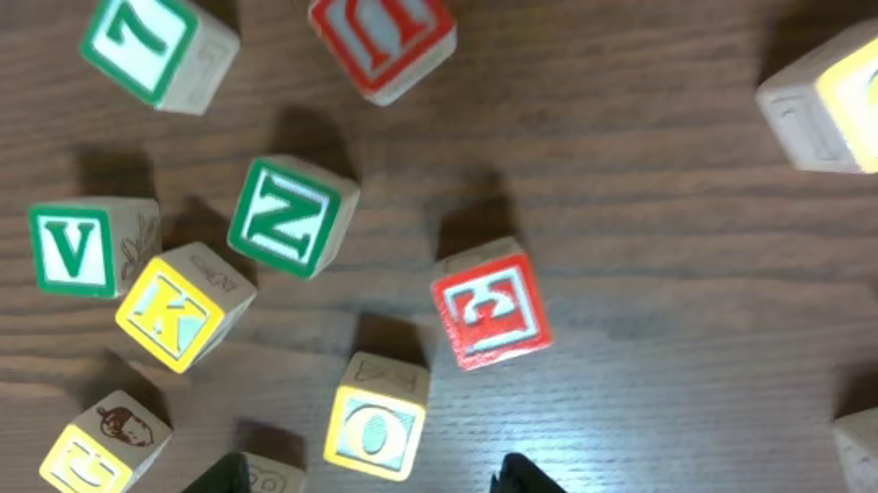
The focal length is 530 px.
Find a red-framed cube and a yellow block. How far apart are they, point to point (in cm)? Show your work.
Red-framed cube: pixel (485, 287), depth ~ 15.6 cm
Yellow block: pixel (169, 316), depth ~ 17.6 cm
Gap in the image plane ~ 10.0 cm
Depth gap = 17.6 - 15.6 = 2.0 cm
Total distance = sqrt(gap in the image plane**2 + depth gap**2) = sqrt(10.0**2 + 2.0**2) = 10.2 cm
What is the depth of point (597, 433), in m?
0.19
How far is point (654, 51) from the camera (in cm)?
15.9
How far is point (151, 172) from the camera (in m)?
0.20
